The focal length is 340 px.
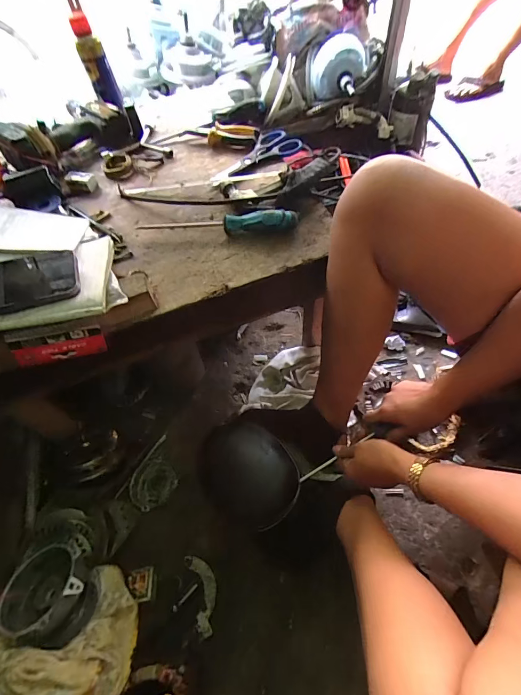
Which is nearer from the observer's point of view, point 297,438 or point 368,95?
point 297,438

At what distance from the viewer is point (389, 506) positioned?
1.951ft

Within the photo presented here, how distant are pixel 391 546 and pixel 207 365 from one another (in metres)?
0.522

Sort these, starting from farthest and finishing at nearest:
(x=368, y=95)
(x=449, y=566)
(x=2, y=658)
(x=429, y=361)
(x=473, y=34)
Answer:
(x=473, y=34) → (x=368, y=95) → (x=429, y=361) → (x=449, y=566) → (x=2, y=658)

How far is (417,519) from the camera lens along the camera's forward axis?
0.582 meters

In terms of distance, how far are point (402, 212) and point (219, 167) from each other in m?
0.386

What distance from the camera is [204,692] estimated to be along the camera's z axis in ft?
1.552

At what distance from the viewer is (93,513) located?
0.573 metres

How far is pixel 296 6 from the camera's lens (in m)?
0.897

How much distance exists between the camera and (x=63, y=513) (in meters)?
0.542

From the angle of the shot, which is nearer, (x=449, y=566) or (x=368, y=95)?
(x=449, y=566)

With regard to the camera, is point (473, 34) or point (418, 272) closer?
point (418, 272)

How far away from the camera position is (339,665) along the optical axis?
1.596 feet

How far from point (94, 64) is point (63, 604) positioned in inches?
34.97

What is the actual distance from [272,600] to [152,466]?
314 mm

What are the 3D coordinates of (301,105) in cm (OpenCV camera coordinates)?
(11.5, -66.4, 97.3)

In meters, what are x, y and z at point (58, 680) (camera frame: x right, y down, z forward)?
(-0.221, 0.366, 0.369)

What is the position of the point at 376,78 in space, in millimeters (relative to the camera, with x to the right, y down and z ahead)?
(319, -730, 958)

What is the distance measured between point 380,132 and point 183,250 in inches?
31.87

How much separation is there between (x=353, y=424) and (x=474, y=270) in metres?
0.350

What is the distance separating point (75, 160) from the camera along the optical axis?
0.702m

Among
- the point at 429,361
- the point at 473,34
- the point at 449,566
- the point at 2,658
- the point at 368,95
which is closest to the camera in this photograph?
the point at 2,658

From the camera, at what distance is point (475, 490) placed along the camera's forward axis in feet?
1.067
